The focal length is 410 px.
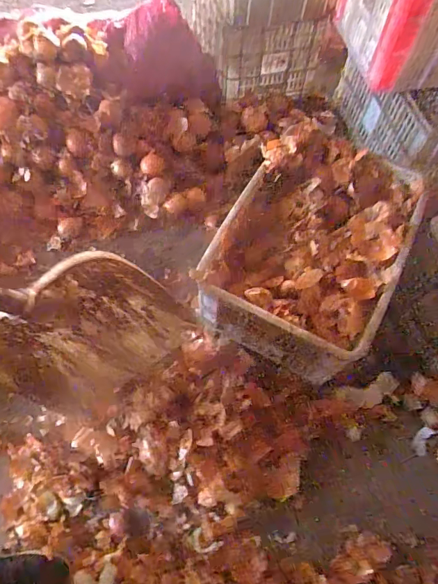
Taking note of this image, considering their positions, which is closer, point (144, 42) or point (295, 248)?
point (295, 248)

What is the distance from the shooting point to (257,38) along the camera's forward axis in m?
1.30

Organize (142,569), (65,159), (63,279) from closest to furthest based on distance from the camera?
(63,279) < (142,569) < (65,159)

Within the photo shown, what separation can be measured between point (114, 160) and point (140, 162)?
0.236 feet

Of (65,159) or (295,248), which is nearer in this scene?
(295,248)

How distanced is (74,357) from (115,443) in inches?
7.99

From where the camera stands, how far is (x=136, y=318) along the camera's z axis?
0.84 metres

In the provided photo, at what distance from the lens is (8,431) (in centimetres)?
96.0

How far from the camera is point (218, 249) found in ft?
2.80

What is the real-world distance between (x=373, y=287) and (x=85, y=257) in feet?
1.78

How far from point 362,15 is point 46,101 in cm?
86.4

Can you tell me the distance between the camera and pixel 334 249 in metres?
0.87

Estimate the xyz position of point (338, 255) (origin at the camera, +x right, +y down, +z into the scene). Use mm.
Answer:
(250, -77, 861)

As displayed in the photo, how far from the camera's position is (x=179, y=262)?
46.56 inches

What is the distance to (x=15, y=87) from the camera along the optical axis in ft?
3.51

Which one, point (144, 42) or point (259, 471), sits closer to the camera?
point (259, 471)

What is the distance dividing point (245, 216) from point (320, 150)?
25.3 centimetres

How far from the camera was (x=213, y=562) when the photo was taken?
2.752 feet

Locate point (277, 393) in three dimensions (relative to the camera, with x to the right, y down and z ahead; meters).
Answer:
(0.129, 0.225, 0.914)

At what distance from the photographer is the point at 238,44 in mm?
1319

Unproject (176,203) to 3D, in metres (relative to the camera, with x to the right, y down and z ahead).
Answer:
(-0.121, -0.251, 1.162)

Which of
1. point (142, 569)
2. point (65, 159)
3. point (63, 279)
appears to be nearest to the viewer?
point (63, 279)

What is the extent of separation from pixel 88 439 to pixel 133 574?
11.01 inches
